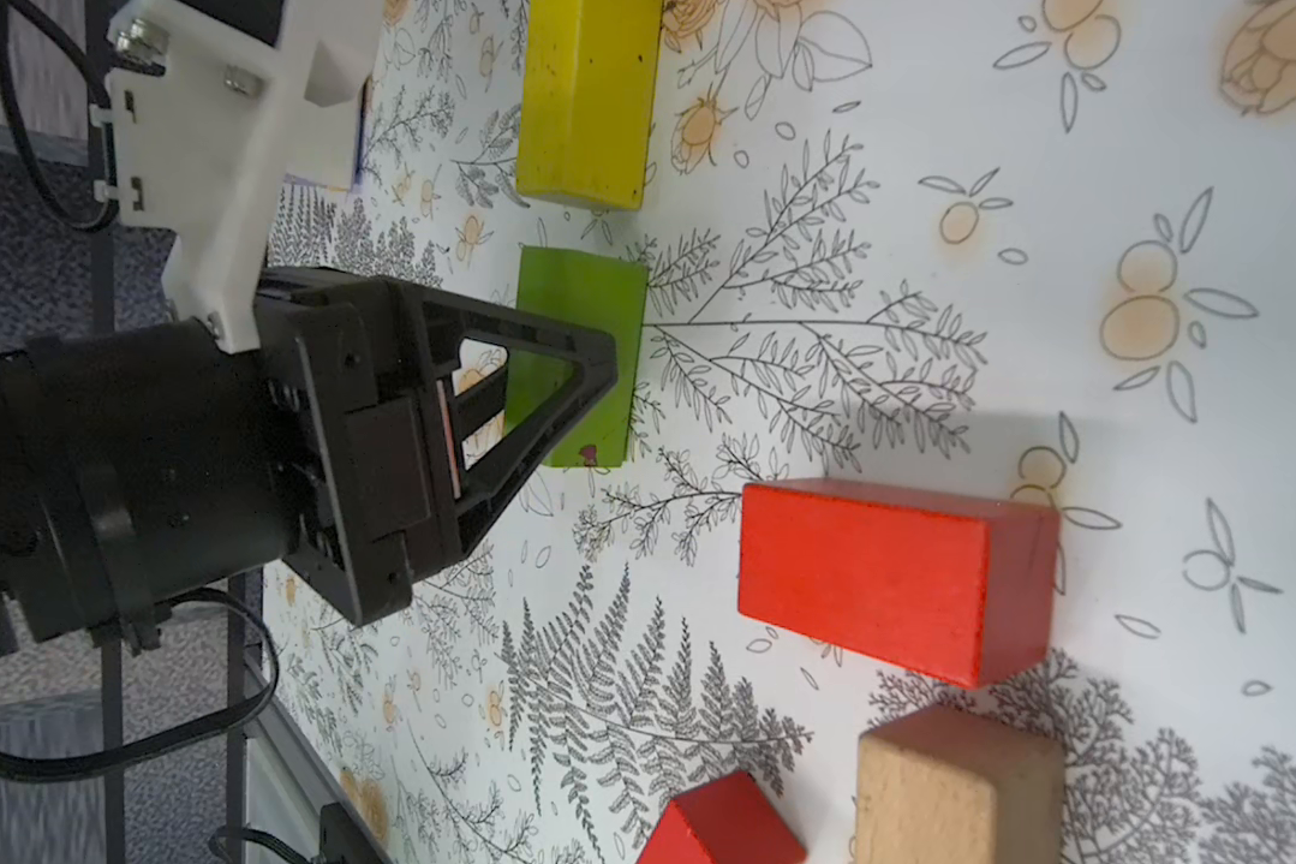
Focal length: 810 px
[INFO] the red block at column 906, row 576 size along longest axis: 0.06 m.
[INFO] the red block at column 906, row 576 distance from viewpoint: 0.15 m.
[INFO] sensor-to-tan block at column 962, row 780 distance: 0.15 m.
